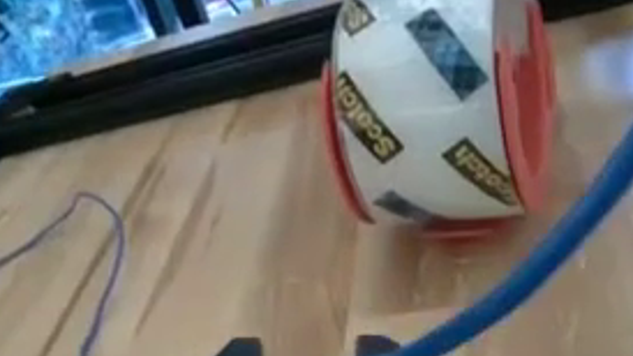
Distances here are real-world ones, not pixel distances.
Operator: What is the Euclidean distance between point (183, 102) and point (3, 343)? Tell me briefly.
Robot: Close to 213 mm.
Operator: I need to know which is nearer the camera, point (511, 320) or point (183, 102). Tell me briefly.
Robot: Point (511, 320) is closer to the camera.
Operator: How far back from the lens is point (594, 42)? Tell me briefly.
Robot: 391 mm from the camera.
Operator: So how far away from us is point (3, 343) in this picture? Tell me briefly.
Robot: Close to 309 mm.
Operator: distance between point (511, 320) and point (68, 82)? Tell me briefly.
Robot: That's roughly 408 mm.
